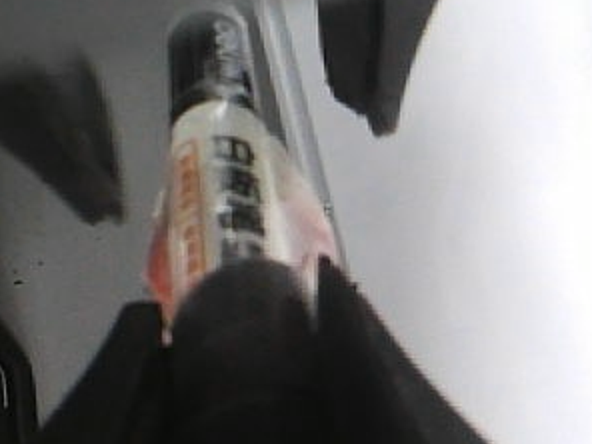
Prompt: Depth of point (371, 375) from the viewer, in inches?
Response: 3.7 in

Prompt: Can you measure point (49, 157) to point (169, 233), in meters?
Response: 0.030 m

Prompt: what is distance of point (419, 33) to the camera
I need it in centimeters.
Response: 15.6 cm

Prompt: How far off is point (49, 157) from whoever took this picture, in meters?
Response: 0.156 m

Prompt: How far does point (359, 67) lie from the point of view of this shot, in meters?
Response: 0.167 m

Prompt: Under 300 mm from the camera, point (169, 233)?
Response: yes

